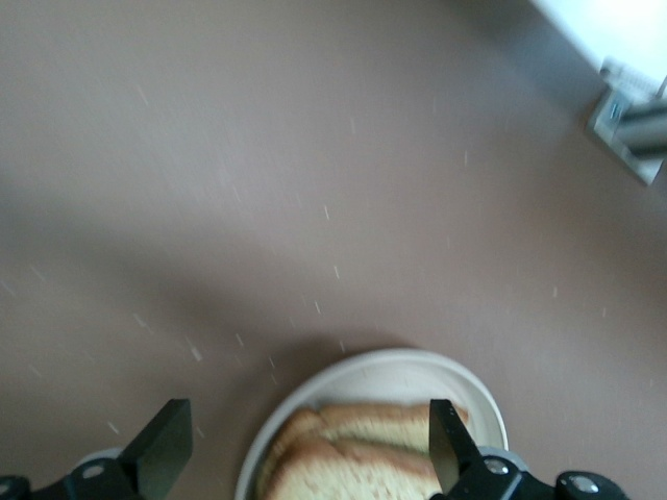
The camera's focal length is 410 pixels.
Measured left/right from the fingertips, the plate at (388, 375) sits 2 in to the right.
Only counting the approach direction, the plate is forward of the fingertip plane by 5 in.
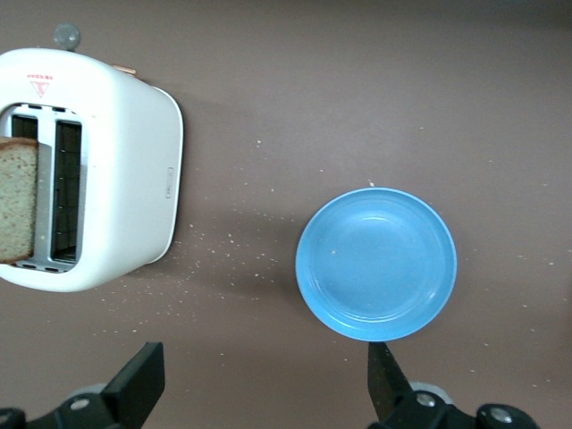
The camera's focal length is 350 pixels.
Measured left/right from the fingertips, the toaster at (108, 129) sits 6 in to the left.
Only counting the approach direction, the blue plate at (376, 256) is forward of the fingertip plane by 11 in.
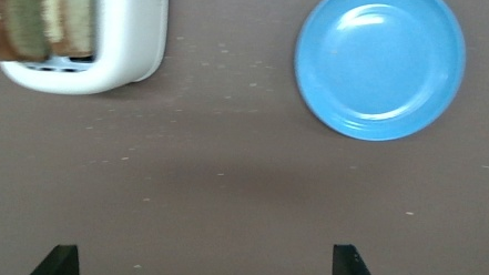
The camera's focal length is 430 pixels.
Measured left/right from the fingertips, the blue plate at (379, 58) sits 8 in to the right.
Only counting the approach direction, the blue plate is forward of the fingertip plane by 15 in.
